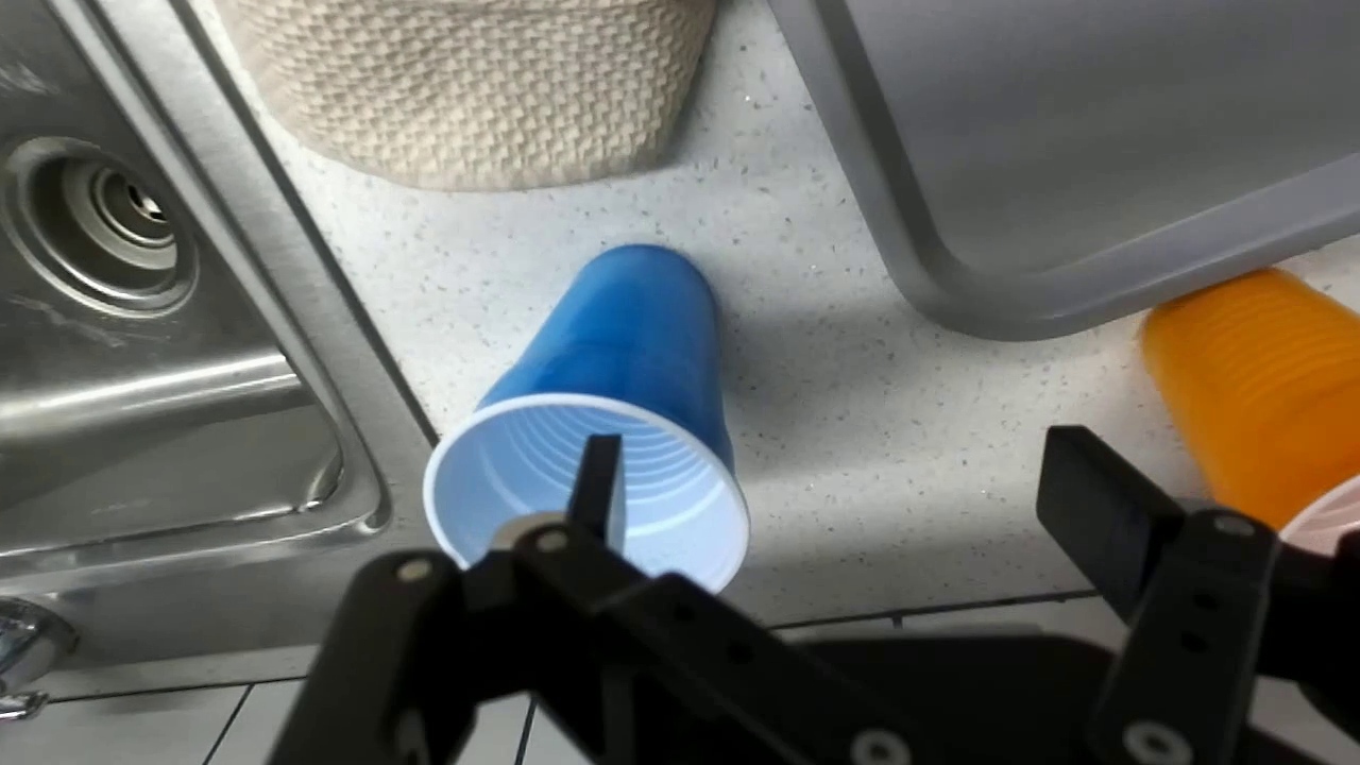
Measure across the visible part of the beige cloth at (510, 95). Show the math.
Actual span ≈ 12.4 cm
Edge pixels: (262, 95), (684, 95)
Apparent span = 684 - 262 = 422 px
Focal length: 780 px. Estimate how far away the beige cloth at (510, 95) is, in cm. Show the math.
Depth = focal length · actual span / apparent span = 780 · 12.4 / 422 = 22.9 cm
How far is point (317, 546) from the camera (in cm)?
40.7
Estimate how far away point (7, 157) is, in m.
0.442
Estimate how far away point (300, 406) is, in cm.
48.4
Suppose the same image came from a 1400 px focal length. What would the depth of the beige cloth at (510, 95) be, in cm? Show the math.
Depth = focal length · actual span / apparent span = 1400 · 12.4 / 422 = 41.1 cm
